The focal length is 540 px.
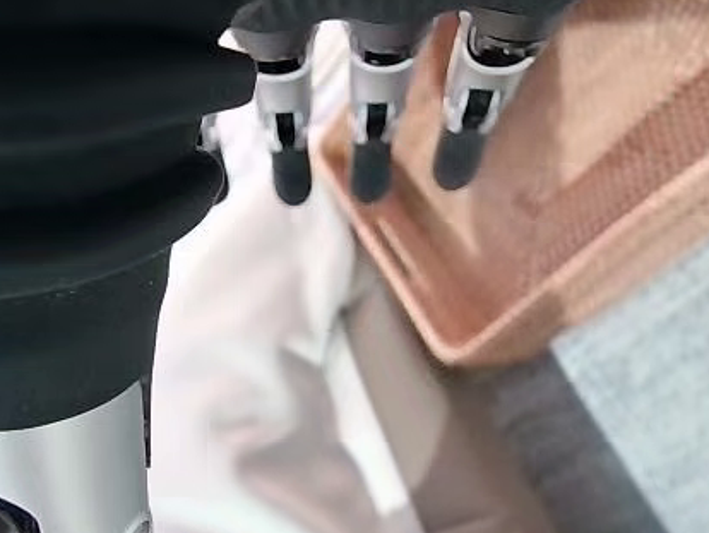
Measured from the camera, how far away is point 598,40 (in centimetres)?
43.7

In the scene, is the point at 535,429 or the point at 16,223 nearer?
the point at 16,223

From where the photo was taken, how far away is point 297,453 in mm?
422

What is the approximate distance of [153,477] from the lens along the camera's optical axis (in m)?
0.409

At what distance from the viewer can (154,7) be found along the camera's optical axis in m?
0.057

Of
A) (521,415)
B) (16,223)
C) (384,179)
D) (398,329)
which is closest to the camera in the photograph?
(16,223)

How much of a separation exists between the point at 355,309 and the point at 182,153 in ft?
1.335

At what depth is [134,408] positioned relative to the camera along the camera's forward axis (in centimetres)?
7.6

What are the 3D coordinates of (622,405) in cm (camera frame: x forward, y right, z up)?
(50.8, 23.9, -12.7)

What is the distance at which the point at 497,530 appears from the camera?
1.346 ft

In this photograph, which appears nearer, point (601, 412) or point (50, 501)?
point (50, 501)

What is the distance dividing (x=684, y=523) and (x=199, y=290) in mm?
457

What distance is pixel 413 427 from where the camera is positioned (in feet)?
1.423

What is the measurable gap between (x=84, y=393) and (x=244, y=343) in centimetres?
39.8

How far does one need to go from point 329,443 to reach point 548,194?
26.2 centimetres

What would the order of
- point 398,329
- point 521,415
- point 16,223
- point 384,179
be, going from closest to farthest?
1. point 16,223
2. point 384,179
3. point 398,329
4. point 521,415

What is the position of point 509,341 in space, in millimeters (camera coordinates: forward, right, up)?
(383, 106, -53)

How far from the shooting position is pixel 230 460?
1.349 ft

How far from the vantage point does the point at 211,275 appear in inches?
19.44

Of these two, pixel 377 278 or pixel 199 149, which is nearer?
pixel 199 149

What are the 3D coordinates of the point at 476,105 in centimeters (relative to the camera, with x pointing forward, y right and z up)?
(15.6, 3.2, 4.2)

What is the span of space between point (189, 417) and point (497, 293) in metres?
0.276

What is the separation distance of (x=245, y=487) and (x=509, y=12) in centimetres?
38.0
